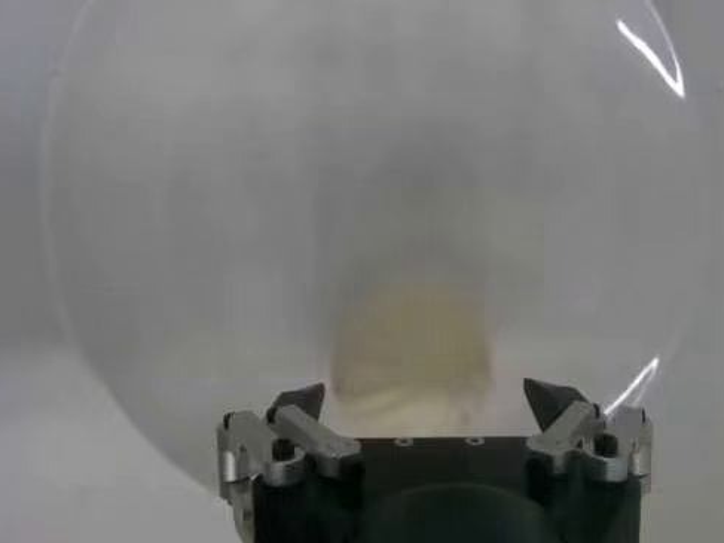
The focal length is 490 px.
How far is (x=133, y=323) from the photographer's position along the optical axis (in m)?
0.219

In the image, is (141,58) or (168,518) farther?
(168,518)

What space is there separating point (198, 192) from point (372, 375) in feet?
0.384

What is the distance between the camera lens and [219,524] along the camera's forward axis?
0.239 m

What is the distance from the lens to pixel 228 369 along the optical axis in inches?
9.07

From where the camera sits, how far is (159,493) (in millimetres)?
234

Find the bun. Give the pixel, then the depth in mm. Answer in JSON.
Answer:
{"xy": [415, 347], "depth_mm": 246}

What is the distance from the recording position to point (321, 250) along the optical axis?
0.775 ft

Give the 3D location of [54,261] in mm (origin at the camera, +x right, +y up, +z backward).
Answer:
(-129, 4, -216)

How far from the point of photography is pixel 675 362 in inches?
10.94

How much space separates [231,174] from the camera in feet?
0.736

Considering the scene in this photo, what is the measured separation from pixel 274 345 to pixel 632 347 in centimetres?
19.3

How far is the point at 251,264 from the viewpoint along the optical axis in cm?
23.0

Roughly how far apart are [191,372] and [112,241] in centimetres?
6.5

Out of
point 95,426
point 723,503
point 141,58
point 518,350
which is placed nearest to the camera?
point 141,58

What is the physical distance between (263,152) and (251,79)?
0.104 feet

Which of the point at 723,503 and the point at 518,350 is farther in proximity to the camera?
the point at 723,503

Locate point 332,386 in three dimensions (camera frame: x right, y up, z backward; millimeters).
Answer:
(-14, -56, -241)
